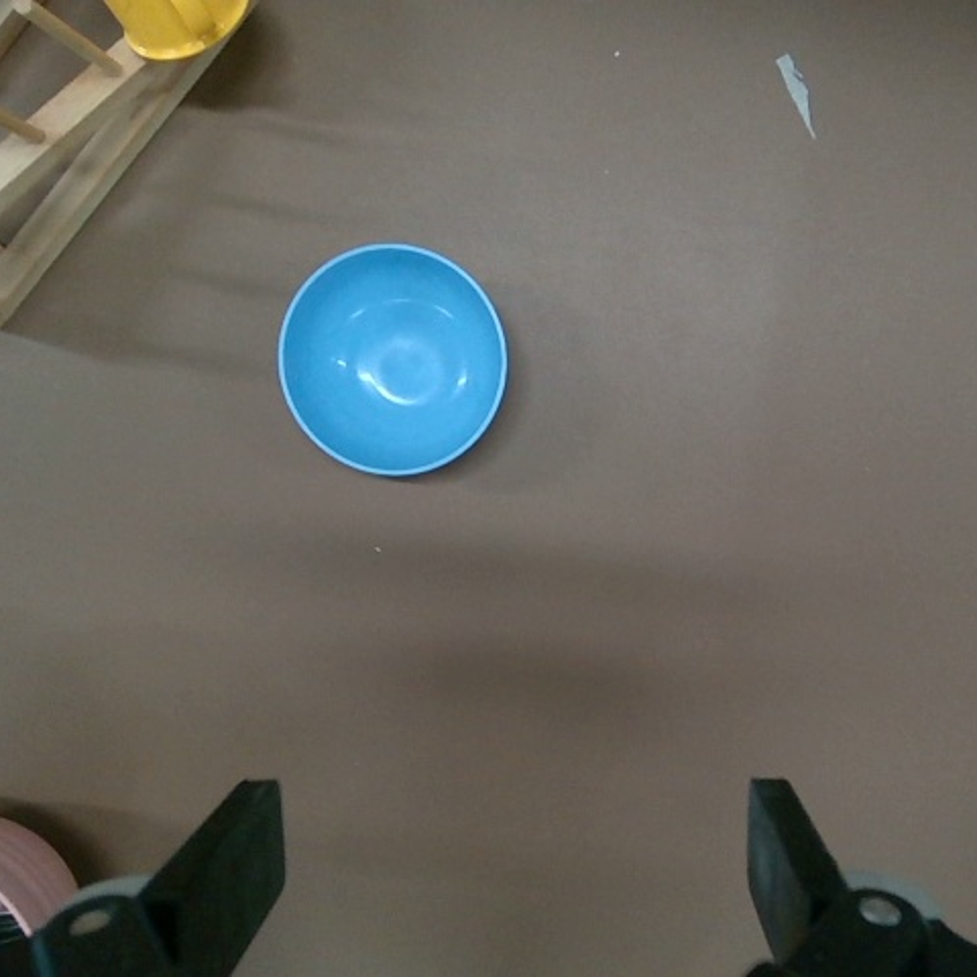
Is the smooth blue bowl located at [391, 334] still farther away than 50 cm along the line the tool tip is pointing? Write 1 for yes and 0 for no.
0

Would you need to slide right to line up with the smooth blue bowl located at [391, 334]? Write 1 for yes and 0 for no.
0

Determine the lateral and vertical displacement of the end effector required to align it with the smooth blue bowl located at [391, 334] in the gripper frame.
10.1 cm to the left, 13.5 cm up

